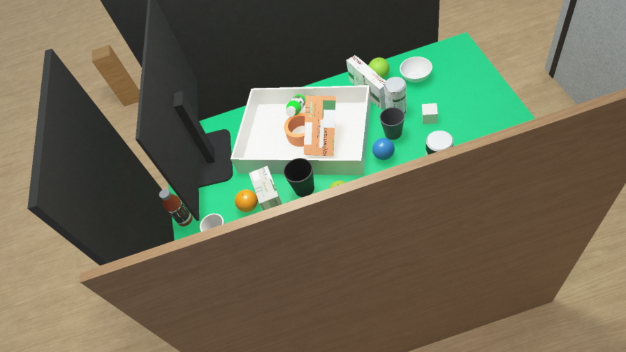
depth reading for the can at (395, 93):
1.45 m
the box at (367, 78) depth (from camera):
1.53 m
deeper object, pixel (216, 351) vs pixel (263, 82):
pixel (263, 82)
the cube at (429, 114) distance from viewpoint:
1.47 m
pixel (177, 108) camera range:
1.35 m
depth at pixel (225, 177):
1.51 m
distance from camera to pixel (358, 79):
1.59 m
